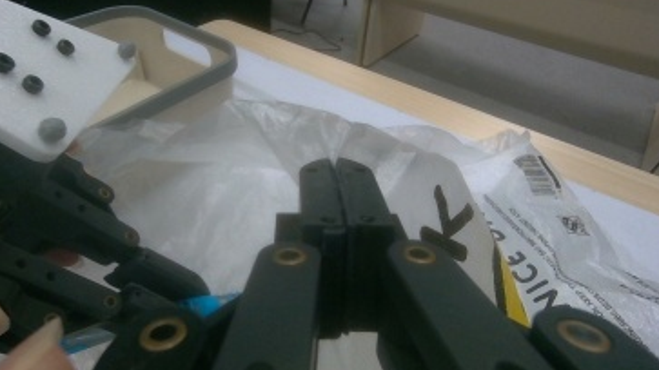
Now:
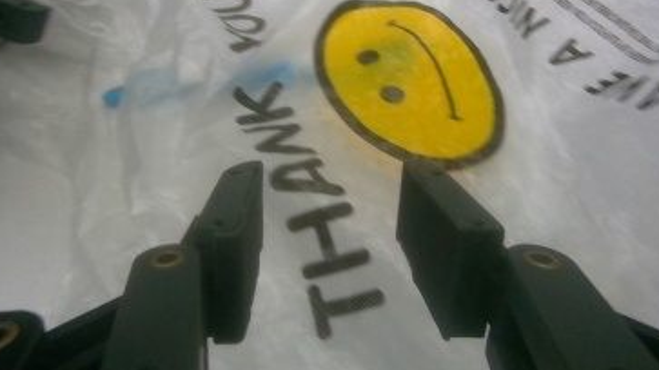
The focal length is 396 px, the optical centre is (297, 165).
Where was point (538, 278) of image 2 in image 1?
on the gripper
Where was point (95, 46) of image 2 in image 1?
hidden
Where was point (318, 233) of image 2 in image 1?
out of view
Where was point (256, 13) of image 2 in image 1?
hidden
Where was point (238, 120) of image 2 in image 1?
out of view
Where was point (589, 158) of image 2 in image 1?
out of view
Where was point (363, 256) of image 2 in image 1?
out of view
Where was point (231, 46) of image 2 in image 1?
hidden
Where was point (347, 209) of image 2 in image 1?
out of view
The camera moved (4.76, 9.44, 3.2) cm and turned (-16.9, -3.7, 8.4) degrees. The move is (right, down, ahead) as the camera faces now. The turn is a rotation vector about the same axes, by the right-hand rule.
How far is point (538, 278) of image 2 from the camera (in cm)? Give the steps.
Same point in image 1: it moves with the camera, so can't triangulate
Depth: about 6.3 cm
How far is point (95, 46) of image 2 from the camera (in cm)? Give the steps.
Same point in image 1: hidden, so can't triangulate
Depth: about 27.2 cm
